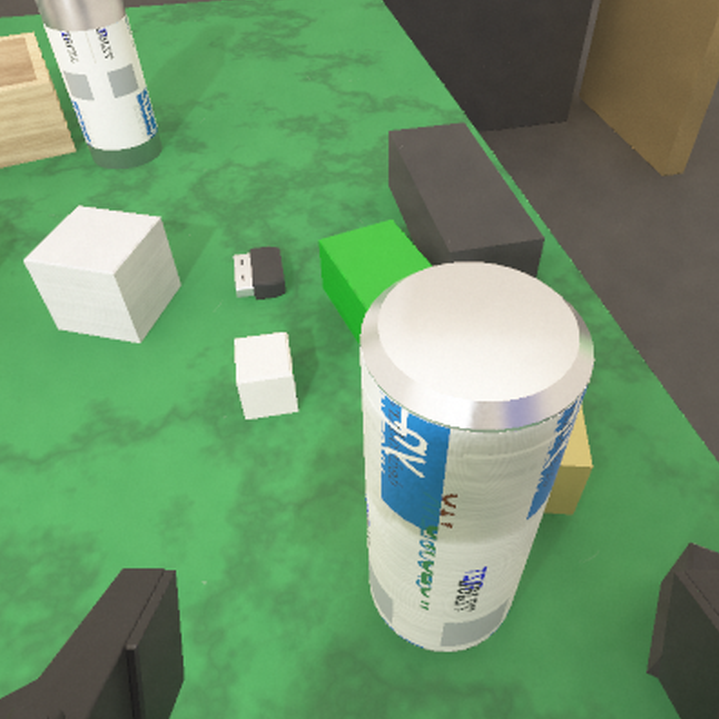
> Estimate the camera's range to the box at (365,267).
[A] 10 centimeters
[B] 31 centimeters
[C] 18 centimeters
[B]
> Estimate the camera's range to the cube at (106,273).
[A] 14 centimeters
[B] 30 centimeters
[B]
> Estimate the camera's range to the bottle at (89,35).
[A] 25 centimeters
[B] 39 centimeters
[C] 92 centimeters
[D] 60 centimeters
[B]
